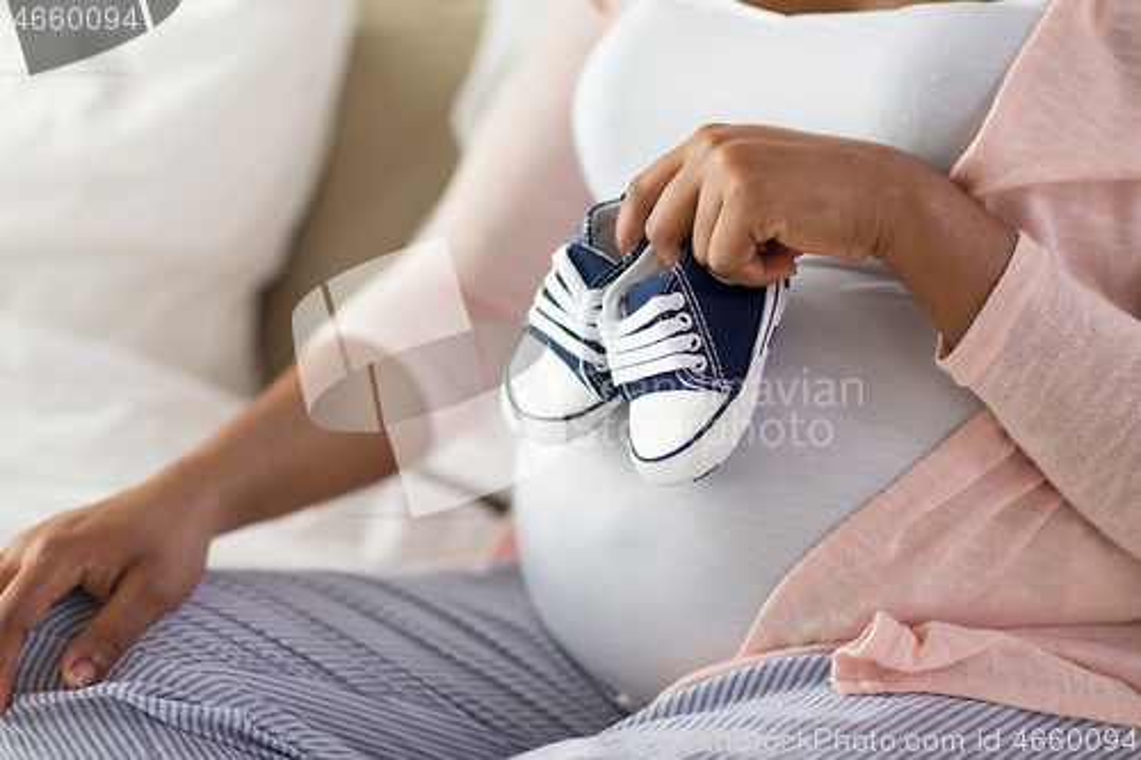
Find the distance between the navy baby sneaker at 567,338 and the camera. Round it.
around 55 centimeters
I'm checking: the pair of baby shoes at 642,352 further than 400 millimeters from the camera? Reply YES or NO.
YES
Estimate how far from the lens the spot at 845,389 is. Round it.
around 54 centimeters
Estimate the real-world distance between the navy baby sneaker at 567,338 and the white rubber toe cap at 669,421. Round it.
around 7 centimeters
